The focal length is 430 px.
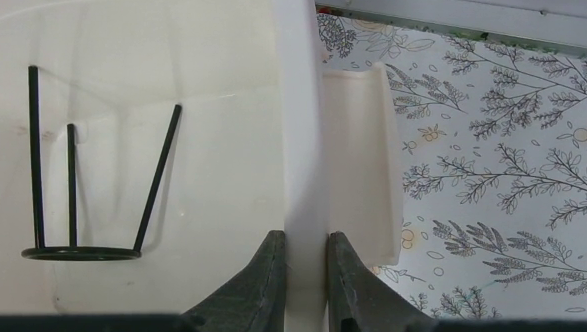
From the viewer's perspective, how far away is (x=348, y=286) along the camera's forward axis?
9.1 cm

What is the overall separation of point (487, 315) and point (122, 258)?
29.0 centimetres

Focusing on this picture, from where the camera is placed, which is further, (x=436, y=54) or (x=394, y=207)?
(x=436, y=54)

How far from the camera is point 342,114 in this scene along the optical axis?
0.202 m

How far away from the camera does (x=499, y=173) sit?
0.285m

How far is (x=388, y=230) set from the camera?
0.201 metres

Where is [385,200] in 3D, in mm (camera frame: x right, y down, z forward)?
(43, 16, 202)

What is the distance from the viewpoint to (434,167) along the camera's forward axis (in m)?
0.300

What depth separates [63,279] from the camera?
15.15 inches

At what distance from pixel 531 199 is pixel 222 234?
23.0 cm

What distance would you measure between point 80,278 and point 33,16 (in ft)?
0.727

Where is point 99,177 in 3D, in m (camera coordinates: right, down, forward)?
(-0.174, 0.011, 0.394)

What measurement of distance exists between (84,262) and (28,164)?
0.100 m

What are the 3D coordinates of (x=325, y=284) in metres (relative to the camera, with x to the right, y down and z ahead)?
(0.010, 0.037, 0.133)

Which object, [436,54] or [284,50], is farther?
[436,54]

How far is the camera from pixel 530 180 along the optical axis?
0.278 metres

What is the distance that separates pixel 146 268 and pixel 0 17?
209 mm

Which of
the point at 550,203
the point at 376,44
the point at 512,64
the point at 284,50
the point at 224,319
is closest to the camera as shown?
the point at 224,319

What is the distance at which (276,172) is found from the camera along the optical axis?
34.6 cm

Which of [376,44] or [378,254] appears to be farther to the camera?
[376,44]

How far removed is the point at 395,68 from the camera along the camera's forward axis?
32.0 cm

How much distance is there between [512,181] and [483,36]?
0.356ft

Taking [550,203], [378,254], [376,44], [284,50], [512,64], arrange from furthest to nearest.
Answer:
[376,44]
[512,64]
[550,203]
[378,254]
[284,50]
